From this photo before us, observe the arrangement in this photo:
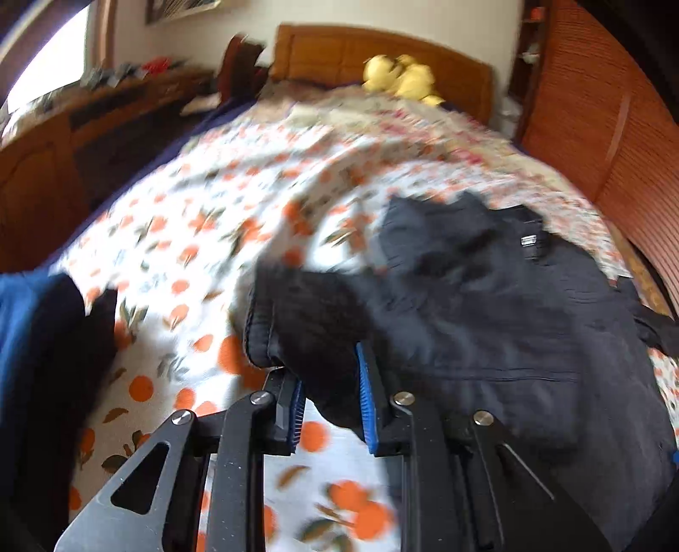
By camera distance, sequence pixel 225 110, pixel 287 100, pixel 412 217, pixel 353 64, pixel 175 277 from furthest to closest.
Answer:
pixel 353 64 → pixel 287 100 → pixel 225 110 → pixel 412 217 → pixel 175 277

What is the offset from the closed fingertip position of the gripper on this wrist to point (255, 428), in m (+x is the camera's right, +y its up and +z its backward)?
(-0.022, -0.006, 0.066)

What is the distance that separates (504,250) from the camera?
284 mm

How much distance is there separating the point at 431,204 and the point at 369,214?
75mm

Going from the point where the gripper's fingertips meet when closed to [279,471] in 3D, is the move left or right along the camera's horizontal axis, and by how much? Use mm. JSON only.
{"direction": "left", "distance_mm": 30}

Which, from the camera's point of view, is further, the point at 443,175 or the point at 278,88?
the point at 278,88

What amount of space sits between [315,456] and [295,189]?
25.7 cm

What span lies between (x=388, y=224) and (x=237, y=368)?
0.647 feet

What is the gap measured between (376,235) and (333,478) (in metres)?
0.23

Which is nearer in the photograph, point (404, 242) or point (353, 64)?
point (404, 242)

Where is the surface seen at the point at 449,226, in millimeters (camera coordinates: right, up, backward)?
(126, 64, -260)

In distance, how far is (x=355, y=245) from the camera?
0.25 m

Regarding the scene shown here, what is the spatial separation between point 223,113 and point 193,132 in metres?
0.21

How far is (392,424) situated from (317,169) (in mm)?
313

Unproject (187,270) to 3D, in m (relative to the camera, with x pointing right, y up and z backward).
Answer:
(-0.137, 0.014, -0.220)

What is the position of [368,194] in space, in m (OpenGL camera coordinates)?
(0.048, 0.125, -0.343)

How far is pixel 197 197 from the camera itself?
0.997 feet

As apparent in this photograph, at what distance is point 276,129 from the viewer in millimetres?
571

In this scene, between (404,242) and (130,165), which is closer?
(404,242)

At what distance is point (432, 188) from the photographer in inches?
15.73

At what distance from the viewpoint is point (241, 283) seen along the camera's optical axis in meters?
0.19

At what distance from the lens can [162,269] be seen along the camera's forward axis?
0.22 metres

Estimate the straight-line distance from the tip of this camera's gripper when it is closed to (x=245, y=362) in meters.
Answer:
0.06

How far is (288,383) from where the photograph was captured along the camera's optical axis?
9.0 cm

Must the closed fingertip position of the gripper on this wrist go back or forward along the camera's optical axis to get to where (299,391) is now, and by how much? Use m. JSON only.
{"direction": "back", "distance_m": 0.043}

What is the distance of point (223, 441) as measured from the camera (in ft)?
0.18

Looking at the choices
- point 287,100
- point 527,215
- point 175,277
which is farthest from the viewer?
point 287,100
